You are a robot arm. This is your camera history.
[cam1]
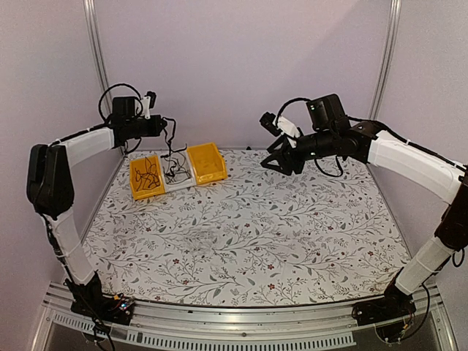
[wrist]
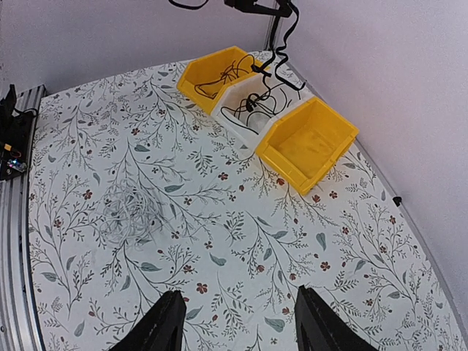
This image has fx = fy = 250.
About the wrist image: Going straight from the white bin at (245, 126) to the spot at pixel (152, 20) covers 16.6 in.
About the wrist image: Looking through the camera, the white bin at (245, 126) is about 17.4 in away.
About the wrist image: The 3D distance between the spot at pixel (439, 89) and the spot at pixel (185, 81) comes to 20.3 in.
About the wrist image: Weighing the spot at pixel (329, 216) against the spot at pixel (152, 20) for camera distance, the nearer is the spot at pixel (329, 216).
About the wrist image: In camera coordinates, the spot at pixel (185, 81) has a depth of 20.2 in.
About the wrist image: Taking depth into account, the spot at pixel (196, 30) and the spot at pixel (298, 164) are 19.3 in apart.
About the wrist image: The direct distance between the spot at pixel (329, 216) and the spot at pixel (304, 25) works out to 20.8 in.
